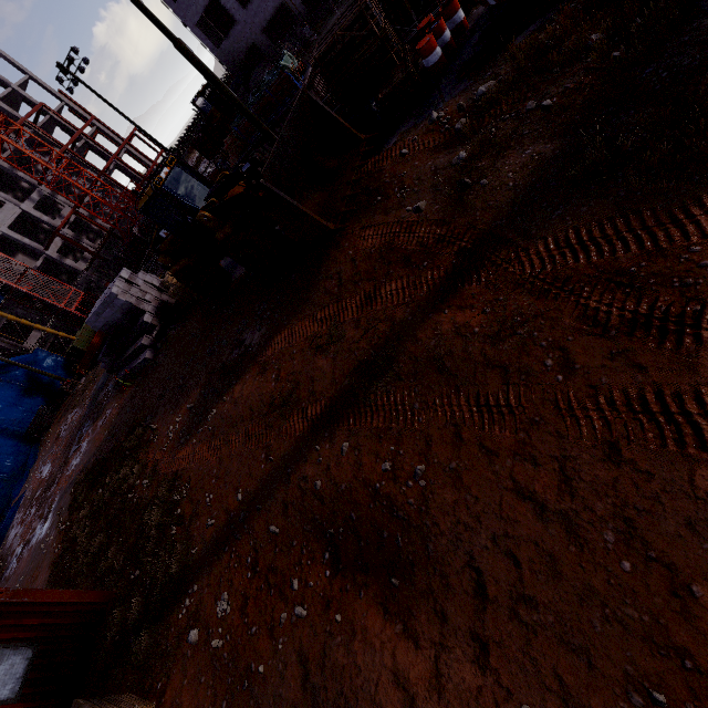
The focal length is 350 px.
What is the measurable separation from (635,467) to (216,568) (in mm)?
7784

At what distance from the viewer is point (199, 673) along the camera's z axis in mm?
6551

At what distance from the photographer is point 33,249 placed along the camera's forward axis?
39.7 metres

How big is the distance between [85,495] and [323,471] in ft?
49.4

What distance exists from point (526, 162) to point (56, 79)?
33.5 m

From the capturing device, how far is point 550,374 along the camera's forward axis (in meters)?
4.67

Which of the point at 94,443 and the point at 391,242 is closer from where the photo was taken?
the point at 391,242

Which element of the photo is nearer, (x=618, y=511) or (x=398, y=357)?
(x=618, y=511)

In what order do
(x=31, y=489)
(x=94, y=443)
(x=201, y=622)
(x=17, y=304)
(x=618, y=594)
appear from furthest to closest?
(x=17, y=304)
(x=31, y=489)
(x=94, y=443)
(x=201, y=622)
(x=618, y=594)

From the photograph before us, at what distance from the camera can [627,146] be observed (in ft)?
17.3

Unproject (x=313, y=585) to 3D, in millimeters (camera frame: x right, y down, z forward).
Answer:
(-664, 3813, 5824)

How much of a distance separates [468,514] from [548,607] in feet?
3.91

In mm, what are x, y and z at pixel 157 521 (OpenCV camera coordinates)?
(-5460, 4660, 9844)

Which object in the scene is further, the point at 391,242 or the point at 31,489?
the point at 31,489

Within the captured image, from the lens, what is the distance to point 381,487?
221 inches

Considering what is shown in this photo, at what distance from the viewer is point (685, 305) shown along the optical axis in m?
4.02

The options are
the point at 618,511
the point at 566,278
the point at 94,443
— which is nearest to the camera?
the point at 618,511

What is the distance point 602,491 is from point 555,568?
95 centimetres

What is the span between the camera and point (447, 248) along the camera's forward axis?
701 cm

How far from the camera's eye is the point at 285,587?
617 centimetres

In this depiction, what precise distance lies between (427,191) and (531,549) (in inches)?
296

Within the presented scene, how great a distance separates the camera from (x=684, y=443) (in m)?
3.50

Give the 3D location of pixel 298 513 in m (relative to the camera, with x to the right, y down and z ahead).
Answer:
(-1.06, 3.03, 6.71)
